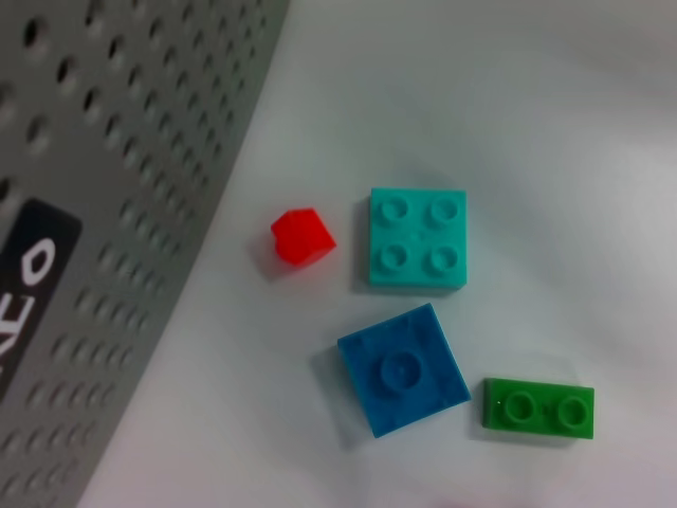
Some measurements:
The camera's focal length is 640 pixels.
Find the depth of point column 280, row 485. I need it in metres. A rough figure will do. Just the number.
0.20
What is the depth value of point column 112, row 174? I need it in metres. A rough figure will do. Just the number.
0.12
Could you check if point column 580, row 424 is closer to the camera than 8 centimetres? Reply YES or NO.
NO
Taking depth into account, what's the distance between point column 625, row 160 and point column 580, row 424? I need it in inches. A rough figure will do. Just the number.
4
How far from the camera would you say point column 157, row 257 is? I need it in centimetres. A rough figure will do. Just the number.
17
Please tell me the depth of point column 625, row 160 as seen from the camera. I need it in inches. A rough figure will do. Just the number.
9
